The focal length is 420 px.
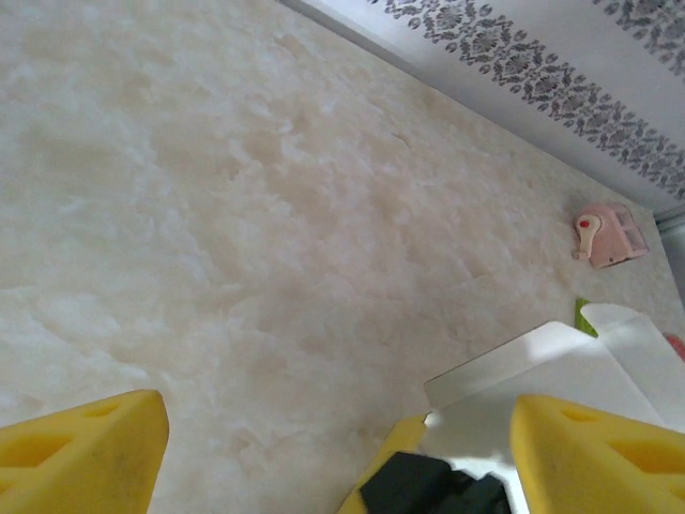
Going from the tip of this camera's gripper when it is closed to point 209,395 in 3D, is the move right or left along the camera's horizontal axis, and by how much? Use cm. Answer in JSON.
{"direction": "left", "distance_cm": 8.4}

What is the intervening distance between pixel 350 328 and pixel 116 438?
28.3cm

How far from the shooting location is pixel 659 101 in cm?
58.8

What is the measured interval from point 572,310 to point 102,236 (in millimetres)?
527

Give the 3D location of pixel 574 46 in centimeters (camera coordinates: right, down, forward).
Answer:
(29.9, -26.8, 52.2)

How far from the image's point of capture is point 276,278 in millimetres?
334

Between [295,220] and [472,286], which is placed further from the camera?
[472,286]

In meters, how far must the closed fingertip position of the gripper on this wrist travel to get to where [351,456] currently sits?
0.244

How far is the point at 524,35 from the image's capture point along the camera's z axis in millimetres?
513

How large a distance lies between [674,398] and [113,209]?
372mm

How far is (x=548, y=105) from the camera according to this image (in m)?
0.604

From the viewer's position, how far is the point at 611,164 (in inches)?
27.66

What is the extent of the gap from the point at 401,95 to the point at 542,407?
486 mm

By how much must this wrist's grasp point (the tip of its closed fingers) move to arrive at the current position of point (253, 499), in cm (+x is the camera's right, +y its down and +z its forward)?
(-5.3, 11.9, 17.4)

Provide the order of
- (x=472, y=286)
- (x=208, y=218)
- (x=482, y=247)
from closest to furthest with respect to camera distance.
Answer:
(x=208, y=218) → (x=472, y=286) → (x=482, y=247)

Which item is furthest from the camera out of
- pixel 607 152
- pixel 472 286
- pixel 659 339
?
pixel 607 152

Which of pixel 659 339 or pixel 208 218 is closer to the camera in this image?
pixel 659 339

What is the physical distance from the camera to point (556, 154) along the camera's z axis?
0.671 m

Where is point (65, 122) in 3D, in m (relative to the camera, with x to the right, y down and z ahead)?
(-0.190, -0.097, 0.294)

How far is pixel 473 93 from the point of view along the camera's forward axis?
0.583 meters

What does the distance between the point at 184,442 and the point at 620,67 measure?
0.657 metres

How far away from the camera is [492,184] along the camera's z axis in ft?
1.776

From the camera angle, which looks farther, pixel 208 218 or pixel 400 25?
pixel 400 25

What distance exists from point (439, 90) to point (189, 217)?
40.9 centimetres

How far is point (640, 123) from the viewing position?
0.626 m

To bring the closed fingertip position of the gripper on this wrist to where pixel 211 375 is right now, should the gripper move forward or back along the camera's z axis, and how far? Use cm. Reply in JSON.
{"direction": "forward", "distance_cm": 18.9}

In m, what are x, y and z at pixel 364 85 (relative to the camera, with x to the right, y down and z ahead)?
(0.033, -0.201, 0.481)
